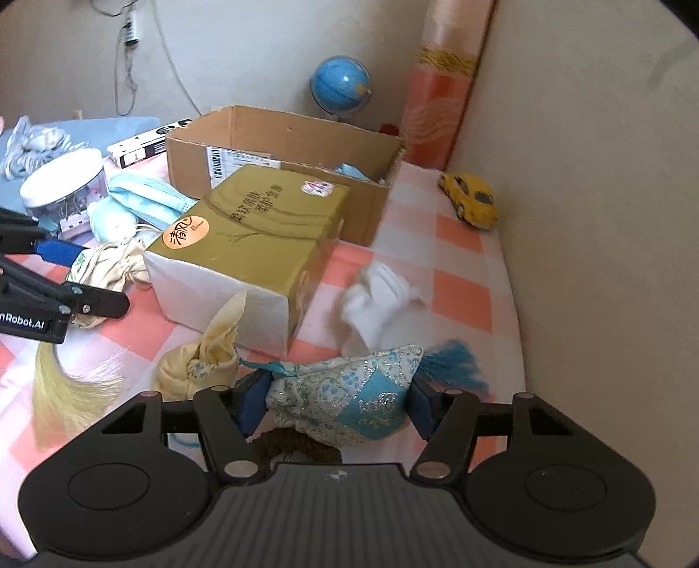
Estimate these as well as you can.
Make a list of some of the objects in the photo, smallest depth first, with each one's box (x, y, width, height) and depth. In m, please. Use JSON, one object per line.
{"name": "cardboard box", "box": [144, 165, 205, 192], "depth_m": 0.185}
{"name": "blue face mask", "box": [107, 172, 89, 58], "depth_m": 0.234}
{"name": "yellow toy car", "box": [438, 173, 60, 56], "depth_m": 0.347}
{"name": "cardboard box", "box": [166, 106, 238, 140], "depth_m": 0.361}
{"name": "blue globe", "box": [310, 56, 61, 61], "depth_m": 0.891}

